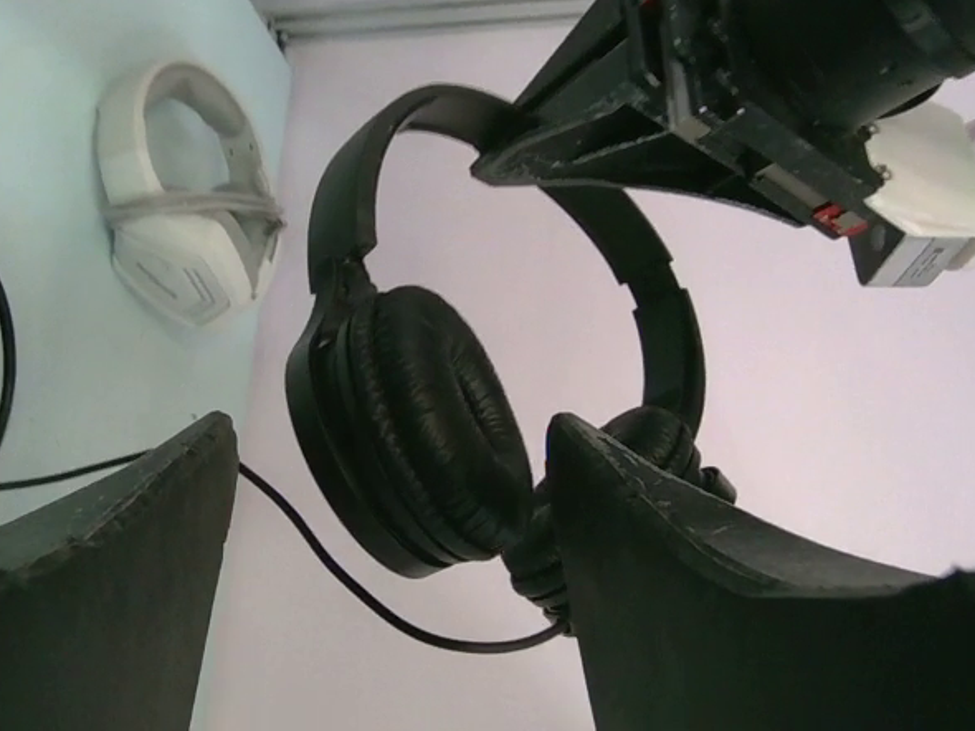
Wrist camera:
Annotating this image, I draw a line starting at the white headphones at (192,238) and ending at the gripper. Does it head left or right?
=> Right.
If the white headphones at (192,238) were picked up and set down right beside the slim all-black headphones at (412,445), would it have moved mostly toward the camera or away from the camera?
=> Toward the camera.
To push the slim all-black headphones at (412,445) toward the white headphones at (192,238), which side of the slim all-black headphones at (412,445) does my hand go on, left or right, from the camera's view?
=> Right.
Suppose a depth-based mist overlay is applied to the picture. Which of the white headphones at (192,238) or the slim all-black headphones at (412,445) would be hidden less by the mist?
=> The slim all-black headphones.
